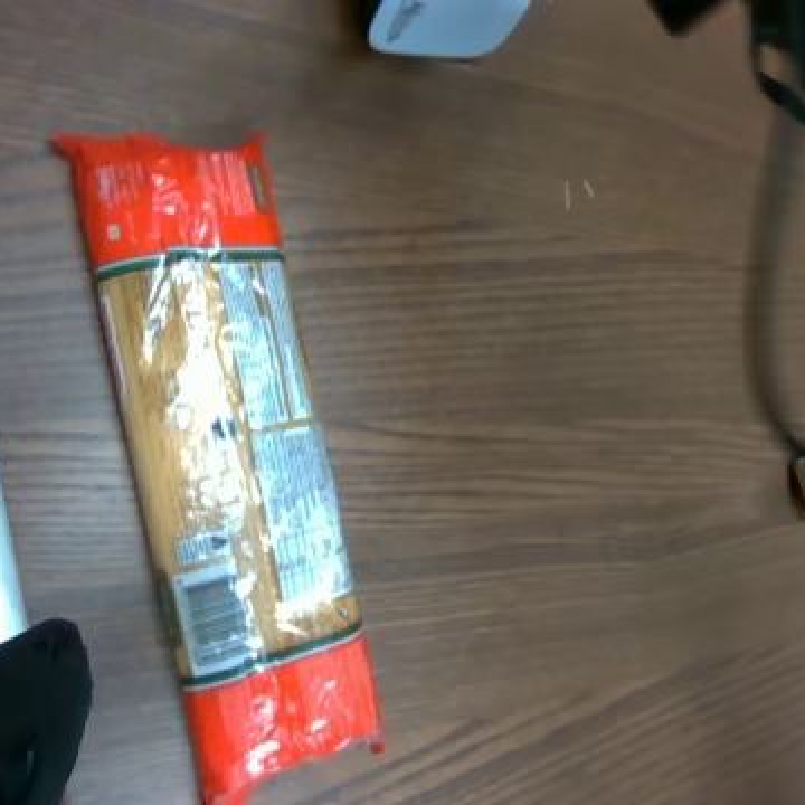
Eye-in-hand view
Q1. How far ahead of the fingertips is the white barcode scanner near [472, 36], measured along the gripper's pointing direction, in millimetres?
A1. 394mm forward.

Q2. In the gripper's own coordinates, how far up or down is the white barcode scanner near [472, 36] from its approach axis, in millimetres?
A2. 79mm up.

